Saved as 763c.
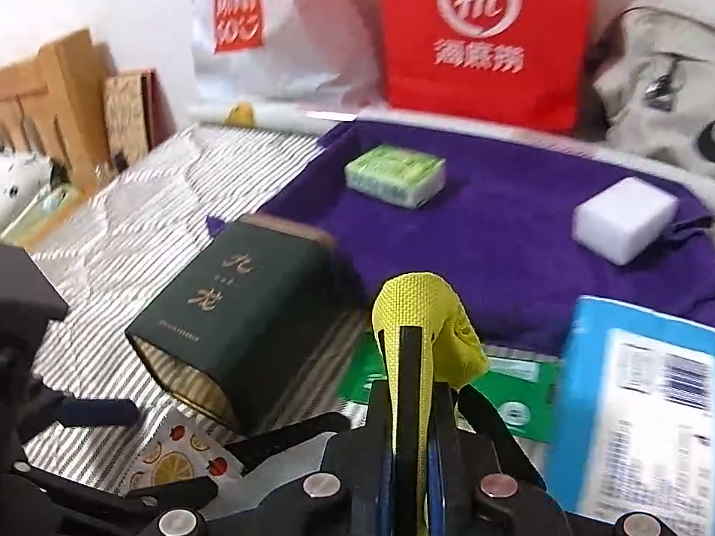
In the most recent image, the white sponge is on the right.
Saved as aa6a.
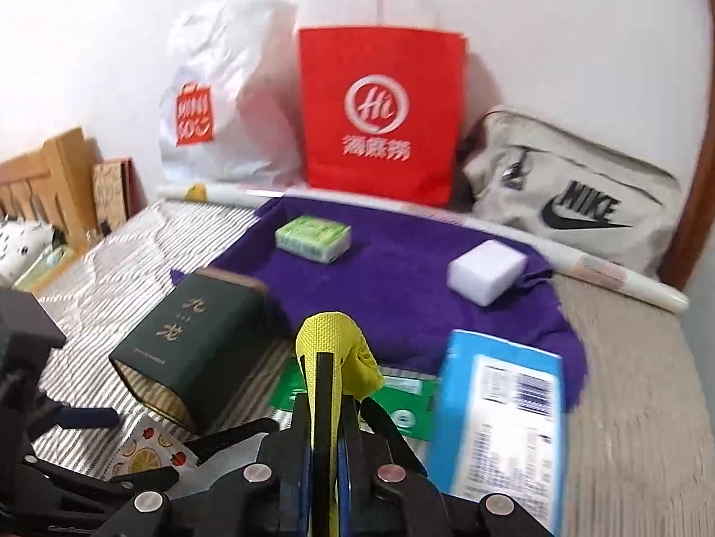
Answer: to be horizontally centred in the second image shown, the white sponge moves left.
